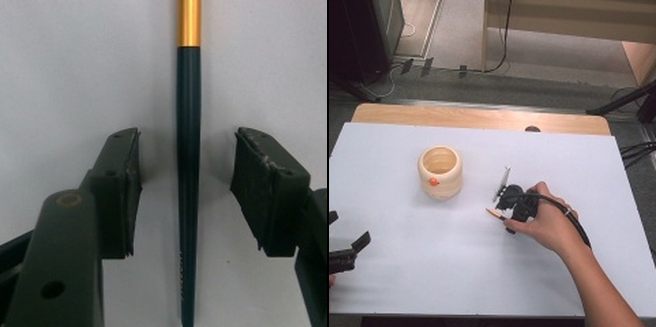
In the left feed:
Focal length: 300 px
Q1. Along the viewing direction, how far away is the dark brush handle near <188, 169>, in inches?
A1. 4.0 in

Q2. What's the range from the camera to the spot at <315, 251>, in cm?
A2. 6.5 cm

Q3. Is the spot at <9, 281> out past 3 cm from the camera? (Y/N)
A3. Y

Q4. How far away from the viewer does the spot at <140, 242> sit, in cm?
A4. 11.5 cm

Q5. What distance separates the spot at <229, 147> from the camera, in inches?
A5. 4.1 in

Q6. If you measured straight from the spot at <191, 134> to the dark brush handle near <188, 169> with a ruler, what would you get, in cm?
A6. 1.2 cm

